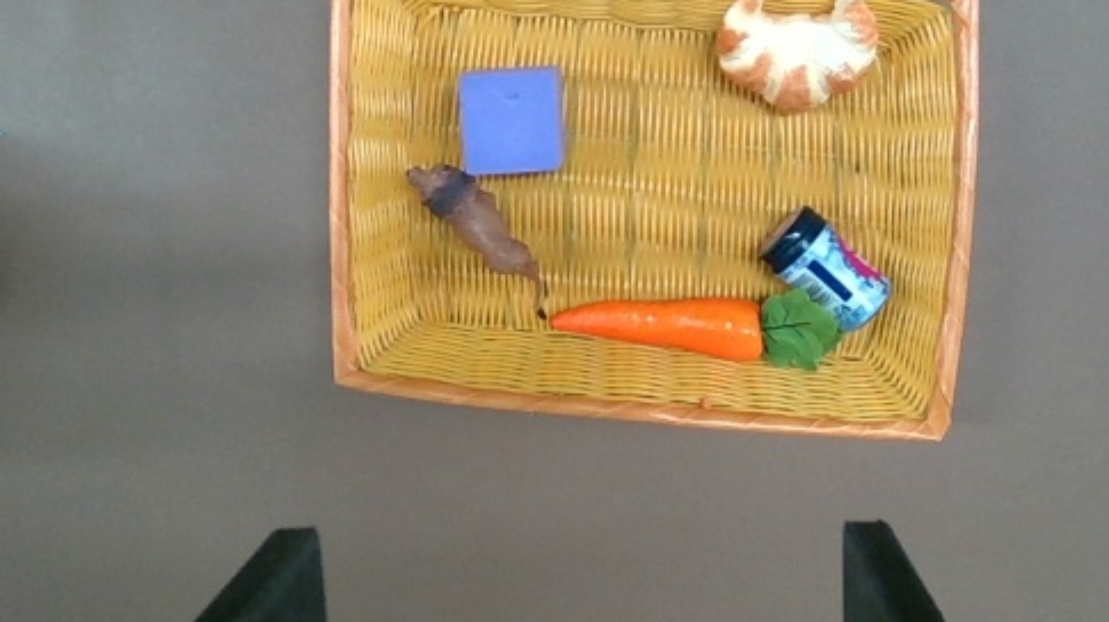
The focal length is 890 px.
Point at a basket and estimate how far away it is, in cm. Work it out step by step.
Location: (682, 170)
Edges: (333, 166), (972, 210)
Size in the image = √((972 - 333)² + (210 - 166)²) = 641 px
True size ≈ 39.3 cm
Depth = focal length × true size / size in the image = 890 × 39.3 / 641 = 54.6 cm
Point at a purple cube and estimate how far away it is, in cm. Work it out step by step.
Location: (511, 108)
Edges: (508, 68), (514, 171)
Size in the image = √((514 - 508)² + (171 - 68)²) = 103 px
True size ≈ 6.3 cm
Depth = focal length × true size / size in the image = 890 × 6.3 / 103 = 54.4 cm
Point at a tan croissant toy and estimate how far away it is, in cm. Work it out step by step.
Location: (794, 60)
Edges: (716, 50), (874, 54)
Size in the image = √((874 - 716)² + (54 - 50)²) = 158 px
True size ≈ 9.6 cm
Depth = focal length × true size / size in the image = 890 × 9.6 / 158 = 54.1 cm
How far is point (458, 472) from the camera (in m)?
0.629
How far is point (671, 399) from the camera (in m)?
0.569
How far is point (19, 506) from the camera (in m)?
0.640
